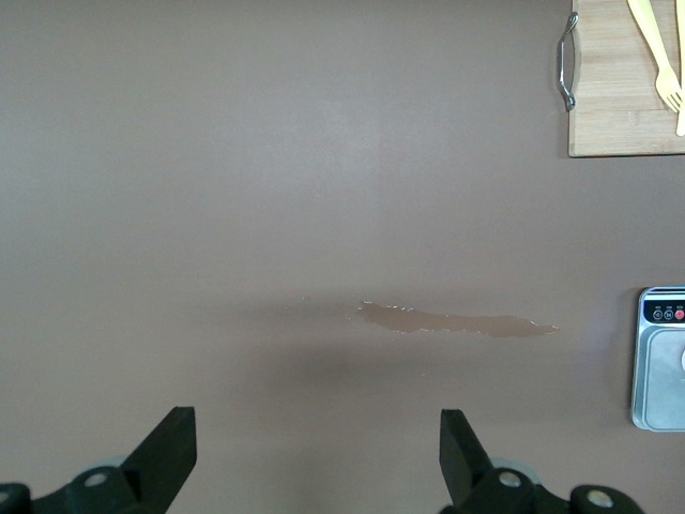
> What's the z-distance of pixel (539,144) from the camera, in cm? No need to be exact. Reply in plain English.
From where the picture was taken, pixel (539,144) is about 55 centimetres away.
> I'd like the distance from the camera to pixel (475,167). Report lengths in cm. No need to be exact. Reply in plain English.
From the viewpoint of this photo, pixel (475,167) is 55 centimetres away.
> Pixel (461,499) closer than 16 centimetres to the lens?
yes
